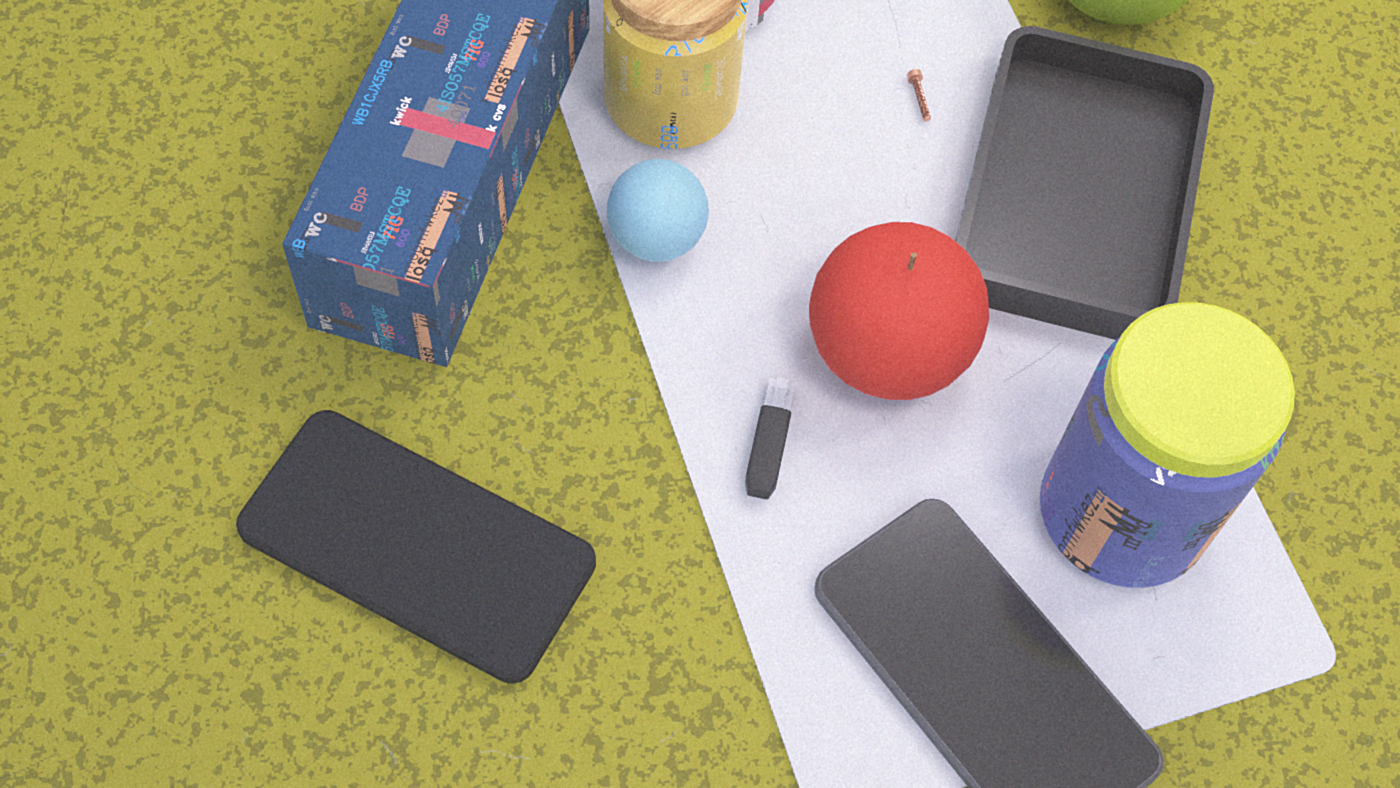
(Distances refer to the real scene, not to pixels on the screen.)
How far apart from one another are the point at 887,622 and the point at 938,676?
0.030 meters

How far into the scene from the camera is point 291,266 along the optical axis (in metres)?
0.759

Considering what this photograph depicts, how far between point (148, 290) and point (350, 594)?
181 millimetres

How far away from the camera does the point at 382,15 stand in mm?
891

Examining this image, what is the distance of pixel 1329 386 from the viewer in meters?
0.815

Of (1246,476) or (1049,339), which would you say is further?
(1049,339)

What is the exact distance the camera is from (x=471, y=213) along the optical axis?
76.5cm

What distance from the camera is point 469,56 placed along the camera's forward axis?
0.791m

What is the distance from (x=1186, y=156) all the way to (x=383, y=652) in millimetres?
440

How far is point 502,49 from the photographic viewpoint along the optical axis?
2.603ft

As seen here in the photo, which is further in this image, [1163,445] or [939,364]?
[939,364]

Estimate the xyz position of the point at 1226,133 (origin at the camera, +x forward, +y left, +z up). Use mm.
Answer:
(879, -257, 127)

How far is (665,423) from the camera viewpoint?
793mm

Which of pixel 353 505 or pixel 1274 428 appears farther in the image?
pixel 353 505

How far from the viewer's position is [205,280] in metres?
0.817

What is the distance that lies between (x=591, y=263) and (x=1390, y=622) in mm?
382

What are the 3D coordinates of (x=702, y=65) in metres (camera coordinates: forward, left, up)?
(0.799, -0.001, 0.146)
